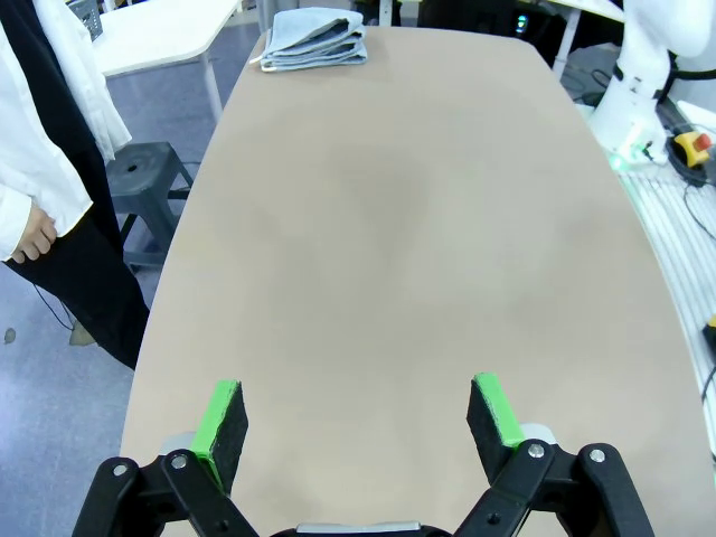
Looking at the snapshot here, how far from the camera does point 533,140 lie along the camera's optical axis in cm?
54.2

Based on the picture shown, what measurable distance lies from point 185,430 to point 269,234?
0.225 m

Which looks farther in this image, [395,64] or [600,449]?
[395,64]

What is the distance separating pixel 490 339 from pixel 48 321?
1.718m

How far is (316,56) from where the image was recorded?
642 mm

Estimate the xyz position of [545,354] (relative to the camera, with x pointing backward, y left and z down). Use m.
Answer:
(-0.359, -0.182, 0.076)

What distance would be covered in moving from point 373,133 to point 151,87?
2.505m

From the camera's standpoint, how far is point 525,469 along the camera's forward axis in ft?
0.289

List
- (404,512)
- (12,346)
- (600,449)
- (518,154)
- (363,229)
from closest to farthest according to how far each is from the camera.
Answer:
(600,449), (404,512), (363,229), (518,154), (12,346)

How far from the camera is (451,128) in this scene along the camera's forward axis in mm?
550

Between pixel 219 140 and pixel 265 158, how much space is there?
0.091 m

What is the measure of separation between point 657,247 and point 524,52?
19.00 inches

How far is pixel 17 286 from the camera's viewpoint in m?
1.435

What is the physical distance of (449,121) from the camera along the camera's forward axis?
0.558 meters

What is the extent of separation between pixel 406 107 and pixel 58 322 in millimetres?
1569

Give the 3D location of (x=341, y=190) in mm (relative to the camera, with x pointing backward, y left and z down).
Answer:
(-475, 18, -101)

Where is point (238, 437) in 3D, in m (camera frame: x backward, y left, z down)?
(-0.120, 0.038, 0.052)

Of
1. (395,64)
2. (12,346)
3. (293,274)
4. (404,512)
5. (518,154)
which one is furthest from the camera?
(12,346)

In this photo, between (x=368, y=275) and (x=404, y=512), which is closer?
(x=404, y=512)

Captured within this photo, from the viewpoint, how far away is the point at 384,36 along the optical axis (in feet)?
2.412

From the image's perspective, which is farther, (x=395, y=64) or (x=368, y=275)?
(x=395, y=64)

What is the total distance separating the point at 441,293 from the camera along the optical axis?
397 mm

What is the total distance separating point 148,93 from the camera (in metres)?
2.265
